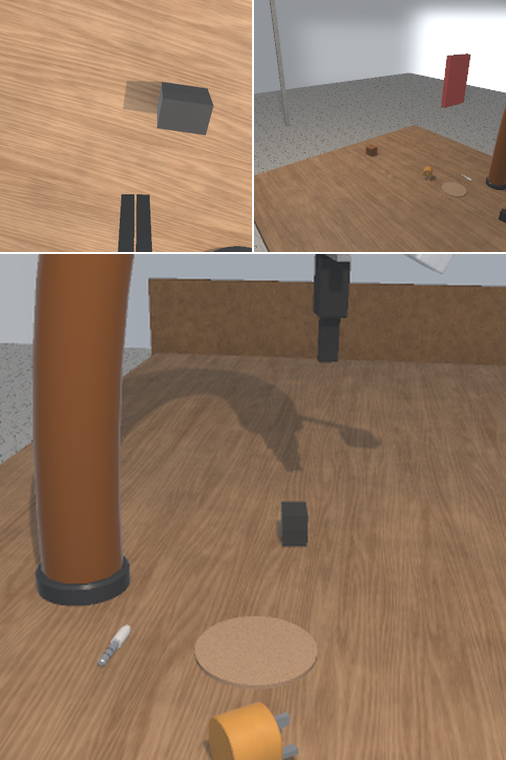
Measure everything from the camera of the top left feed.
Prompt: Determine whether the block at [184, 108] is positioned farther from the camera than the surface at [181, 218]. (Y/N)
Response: N

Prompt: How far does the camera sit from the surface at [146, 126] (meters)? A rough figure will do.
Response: 0.33 meters

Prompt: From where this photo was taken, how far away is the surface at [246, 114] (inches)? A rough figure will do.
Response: 12 inches

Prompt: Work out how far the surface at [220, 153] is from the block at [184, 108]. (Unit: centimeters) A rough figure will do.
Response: 9 centimeters

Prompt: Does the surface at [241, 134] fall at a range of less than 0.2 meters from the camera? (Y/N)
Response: N

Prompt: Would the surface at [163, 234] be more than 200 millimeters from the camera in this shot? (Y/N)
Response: Y

